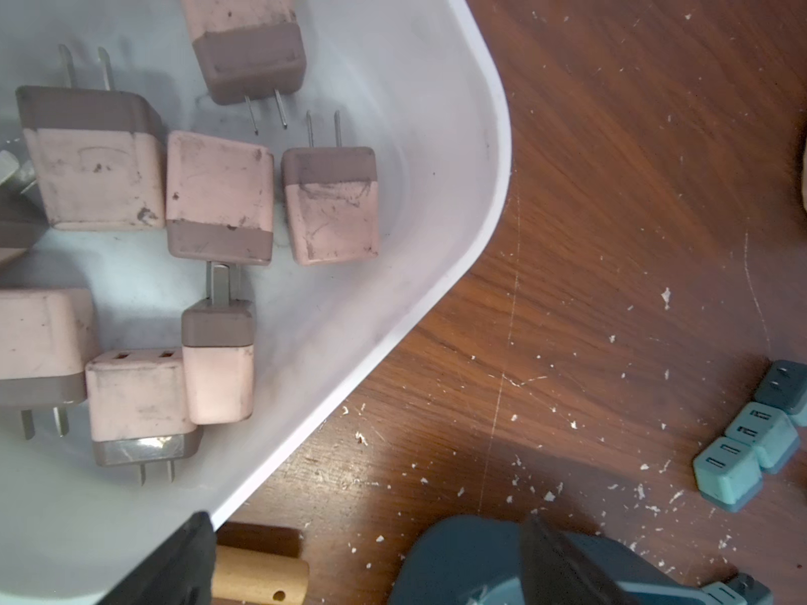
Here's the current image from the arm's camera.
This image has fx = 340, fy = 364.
### The white storage box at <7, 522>: how far above or below the gripper axis, as the wrist camera sees it?
Down by 1.3 inches.

### What side-to-side motion aligns the claw with the white storage box?
Left by 5.2 inches.

### How much approach distance remains between the fingertips and the white storage box?
0.7 inches.

### Suppose you drive the end effector forward by 13 inches. Would you still come up short of the teal plug at <727, 471>? Reply YES or NO.
NO.

### For alignment with the teal plug at <727, 471>, would you move the gripper left or right?
Right.

